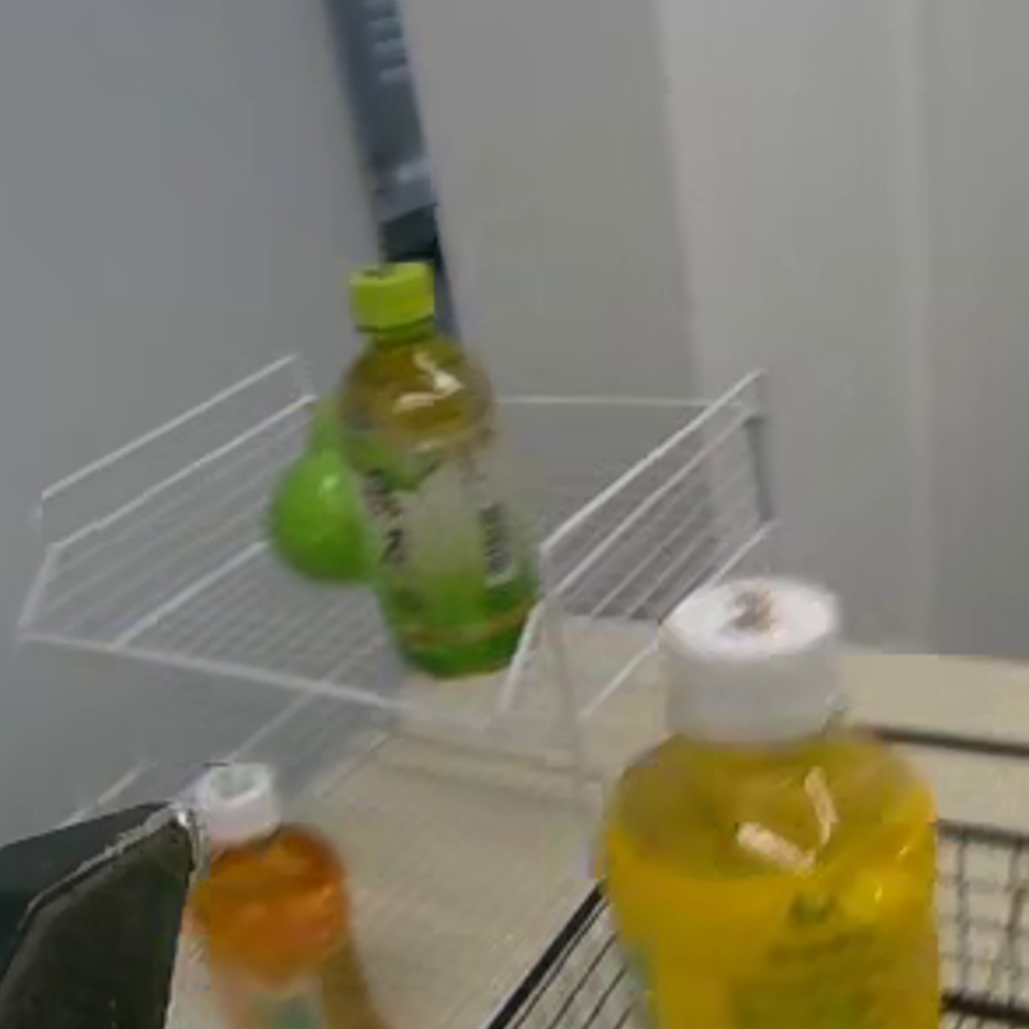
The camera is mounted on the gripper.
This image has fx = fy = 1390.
How wide does the white cap at 750,642 measure?
A: 44 mm B: 29 mm
Answer:
B
Estimate the true distance between the white cap at 750,642 and the yellow bottle at 768,848.
A: 72 mm B: 36 mm
Answer:
B
